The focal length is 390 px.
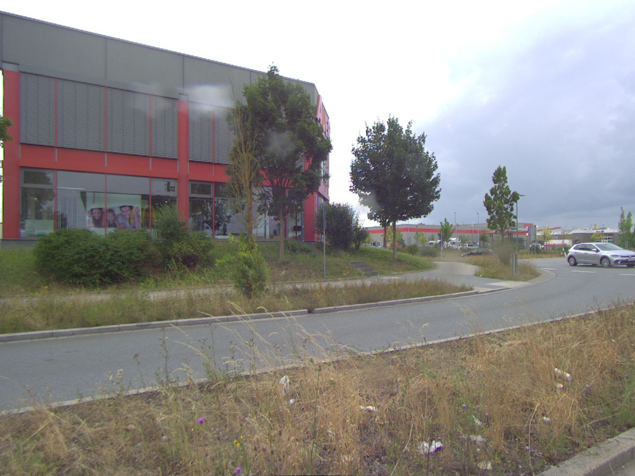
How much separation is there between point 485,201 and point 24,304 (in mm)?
24138

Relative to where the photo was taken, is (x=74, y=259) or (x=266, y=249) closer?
(x=74, y=259)

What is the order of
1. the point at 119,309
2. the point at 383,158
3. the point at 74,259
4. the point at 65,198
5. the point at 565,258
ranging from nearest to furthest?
the point at 119,309
the point at 74,259
the point at 383,158
the point at 65,198
the point at 565,258

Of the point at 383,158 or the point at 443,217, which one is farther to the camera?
the point at 443,217

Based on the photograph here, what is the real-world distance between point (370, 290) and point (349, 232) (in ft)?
45.1

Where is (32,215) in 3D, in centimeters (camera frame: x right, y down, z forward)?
(-1769, -136, 2430)

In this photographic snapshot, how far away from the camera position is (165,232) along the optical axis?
52.8ft

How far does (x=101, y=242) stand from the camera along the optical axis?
1342 cm

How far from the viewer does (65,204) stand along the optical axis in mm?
22659

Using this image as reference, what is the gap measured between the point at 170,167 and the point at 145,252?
9.42 meters

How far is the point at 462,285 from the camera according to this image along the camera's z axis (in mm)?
13223

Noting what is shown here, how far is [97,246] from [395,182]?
1449 cm

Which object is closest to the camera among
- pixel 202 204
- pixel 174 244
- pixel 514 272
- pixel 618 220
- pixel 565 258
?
pixel 174 244

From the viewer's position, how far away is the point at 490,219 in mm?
24818

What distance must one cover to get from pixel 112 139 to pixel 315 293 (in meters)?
16.8

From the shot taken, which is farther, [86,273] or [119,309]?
[86,273]

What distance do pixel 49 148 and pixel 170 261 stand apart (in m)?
10.3

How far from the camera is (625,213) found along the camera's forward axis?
192 feet

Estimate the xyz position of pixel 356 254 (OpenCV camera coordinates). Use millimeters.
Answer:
(2262, 917, 22810)

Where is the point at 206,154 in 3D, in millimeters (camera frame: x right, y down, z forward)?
(-6691, -4853, 23633)

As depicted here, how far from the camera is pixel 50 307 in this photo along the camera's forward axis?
7.77m

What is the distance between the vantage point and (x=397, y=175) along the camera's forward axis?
21.5 metres

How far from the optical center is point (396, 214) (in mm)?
22402
